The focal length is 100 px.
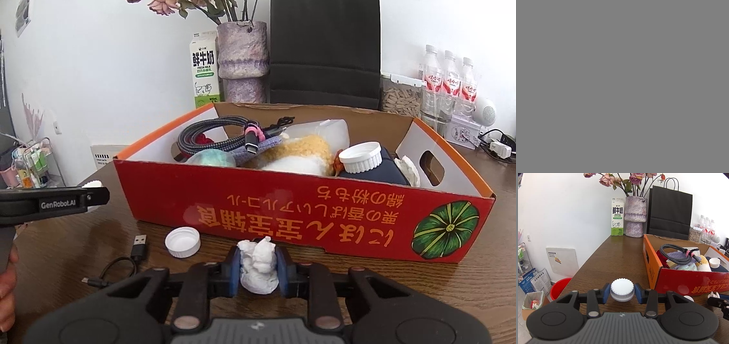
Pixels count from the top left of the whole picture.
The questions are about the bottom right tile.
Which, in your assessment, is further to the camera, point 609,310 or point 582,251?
point 582,251

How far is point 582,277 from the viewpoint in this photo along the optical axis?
0.229 m

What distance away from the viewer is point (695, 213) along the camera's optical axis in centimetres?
50.8

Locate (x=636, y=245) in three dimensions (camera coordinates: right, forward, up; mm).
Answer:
(62, 438, 68)

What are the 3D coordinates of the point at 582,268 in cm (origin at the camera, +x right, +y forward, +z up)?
(-11.6, 26.6, -2.1)

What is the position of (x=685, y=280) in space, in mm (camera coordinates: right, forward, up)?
(110, 146, -35)

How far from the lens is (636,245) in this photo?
1.454ft

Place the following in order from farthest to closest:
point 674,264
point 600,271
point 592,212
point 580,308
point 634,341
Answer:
1. point 592,212
2. point 600,271
3. point 674,264
4. point 580,308
5. point 634,341

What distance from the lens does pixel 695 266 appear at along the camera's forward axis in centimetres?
15.9

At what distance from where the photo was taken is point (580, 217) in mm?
652

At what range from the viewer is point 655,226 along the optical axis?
20.14 inches

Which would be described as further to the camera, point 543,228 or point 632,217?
point 543,228

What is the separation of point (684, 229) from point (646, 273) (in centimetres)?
43.9

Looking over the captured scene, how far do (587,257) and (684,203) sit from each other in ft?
2.741

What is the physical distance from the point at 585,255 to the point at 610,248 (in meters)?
0.492

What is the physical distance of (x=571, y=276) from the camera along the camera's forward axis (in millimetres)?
960

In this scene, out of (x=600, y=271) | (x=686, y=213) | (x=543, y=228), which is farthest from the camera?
(x=543, y=228)

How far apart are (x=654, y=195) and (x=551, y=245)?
1.008 meters

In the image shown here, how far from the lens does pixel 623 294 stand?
5.14 inches

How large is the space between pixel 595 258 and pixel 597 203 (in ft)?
1.604

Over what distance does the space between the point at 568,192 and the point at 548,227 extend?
0.401m

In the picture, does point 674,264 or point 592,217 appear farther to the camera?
point 592,217

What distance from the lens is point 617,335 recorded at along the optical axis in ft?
0.132
